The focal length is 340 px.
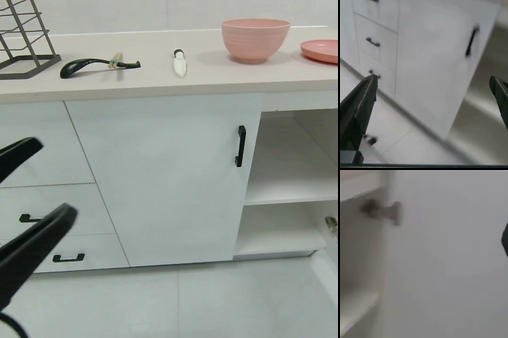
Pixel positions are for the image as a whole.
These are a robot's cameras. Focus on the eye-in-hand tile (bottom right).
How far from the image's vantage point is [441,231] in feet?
2.77

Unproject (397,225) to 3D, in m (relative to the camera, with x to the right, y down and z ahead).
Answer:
(-0.068, -0.072, 0.859)

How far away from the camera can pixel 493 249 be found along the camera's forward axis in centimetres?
83.8

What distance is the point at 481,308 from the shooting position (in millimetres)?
888

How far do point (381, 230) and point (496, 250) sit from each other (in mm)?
274

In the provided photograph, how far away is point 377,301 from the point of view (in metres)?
0.94

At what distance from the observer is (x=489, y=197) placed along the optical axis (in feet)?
2.65

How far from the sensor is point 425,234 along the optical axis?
85.3 cm

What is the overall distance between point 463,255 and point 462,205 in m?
0.12

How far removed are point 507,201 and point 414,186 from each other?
206mm

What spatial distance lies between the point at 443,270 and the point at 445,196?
18.1cm

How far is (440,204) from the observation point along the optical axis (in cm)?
82.6

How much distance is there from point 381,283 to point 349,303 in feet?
0.38

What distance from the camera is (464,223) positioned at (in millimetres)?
830

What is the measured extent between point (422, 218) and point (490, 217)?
153 mm

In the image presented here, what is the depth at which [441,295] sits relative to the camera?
0.90m

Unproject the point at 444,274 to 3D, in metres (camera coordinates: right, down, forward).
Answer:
(0.046, 0.050, 0.877)

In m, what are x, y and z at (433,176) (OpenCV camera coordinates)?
(0.020, -0.178, 0.809)
